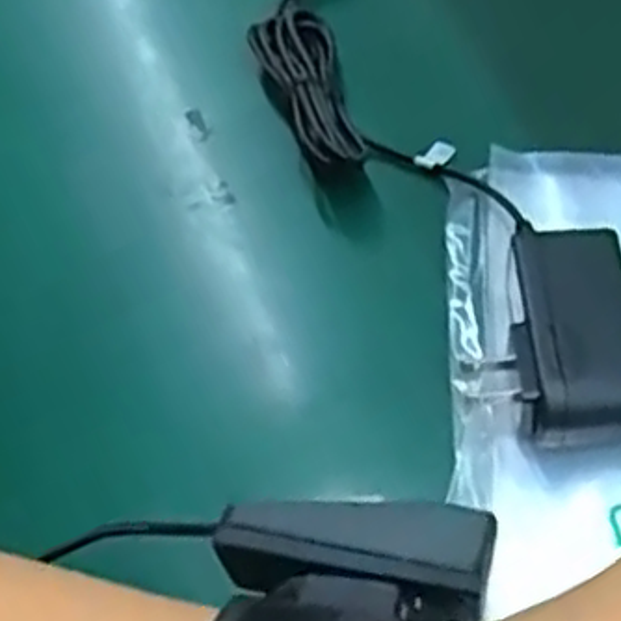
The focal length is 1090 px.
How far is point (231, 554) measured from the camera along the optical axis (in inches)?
10.85

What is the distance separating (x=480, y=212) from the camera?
40.5 cm

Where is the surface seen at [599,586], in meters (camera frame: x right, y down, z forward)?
(0.062, 0.059, 0.226)

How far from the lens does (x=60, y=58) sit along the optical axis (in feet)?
2.421

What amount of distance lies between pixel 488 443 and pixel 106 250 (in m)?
0.519

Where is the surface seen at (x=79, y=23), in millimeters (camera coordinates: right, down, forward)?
(-142, -175, 727)

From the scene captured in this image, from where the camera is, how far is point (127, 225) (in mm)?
814

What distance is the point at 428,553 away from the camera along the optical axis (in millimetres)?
267

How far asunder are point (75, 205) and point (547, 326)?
20.74 inches

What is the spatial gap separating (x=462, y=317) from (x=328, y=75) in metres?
0.118

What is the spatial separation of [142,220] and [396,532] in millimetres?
552

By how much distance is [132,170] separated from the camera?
791 mm

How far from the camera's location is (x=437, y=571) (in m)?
0.264

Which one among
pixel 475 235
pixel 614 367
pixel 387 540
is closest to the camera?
pixel 387 540

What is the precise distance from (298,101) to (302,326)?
10.62 inches

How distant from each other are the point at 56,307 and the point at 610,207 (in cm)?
52.7

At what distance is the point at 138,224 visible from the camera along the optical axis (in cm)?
80.7

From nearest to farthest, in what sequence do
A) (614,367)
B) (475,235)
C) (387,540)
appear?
(387,540) → (614,367) → (475,235)

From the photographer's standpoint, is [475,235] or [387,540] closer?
[387,540]

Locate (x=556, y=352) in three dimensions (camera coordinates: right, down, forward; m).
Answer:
(0.076, 0.013, 0.333)

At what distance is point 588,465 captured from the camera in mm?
343
